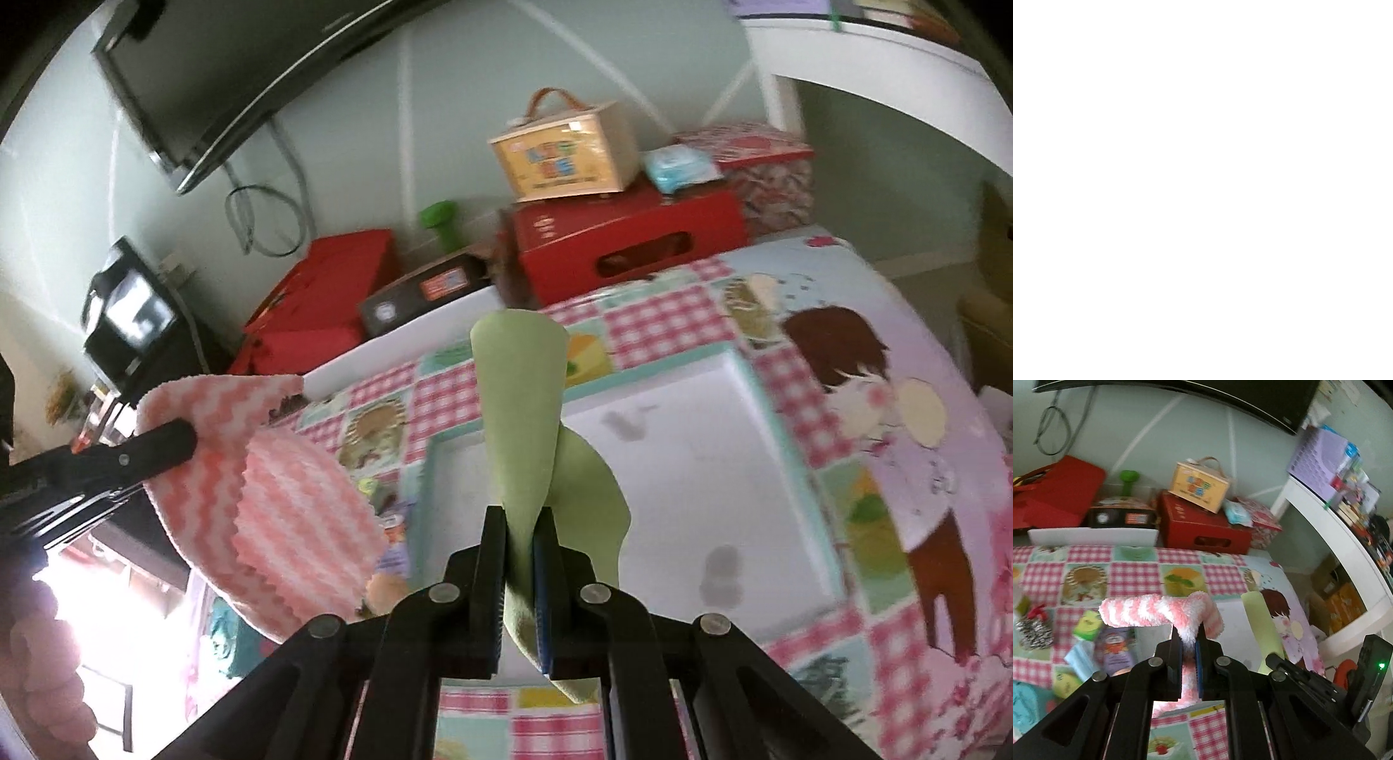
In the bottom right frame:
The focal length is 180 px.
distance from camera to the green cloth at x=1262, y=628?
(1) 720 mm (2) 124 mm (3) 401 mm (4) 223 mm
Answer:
4
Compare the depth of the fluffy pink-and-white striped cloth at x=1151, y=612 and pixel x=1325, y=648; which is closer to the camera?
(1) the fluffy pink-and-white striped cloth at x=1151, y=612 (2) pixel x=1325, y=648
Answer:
1
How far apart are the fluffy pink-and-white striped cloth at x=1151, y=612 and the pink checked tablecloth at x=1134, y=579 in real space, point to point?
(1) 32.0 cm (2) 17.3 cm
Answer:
1
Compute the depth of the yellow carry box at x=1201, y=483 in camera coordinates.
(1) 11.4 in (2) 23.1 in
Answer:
2
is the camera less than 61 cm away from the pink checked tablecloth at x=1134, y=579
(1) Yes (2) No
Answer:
1
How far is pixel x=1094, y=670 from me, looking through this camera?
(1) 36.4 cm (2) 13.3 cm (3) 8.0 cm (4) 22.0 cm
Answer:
4
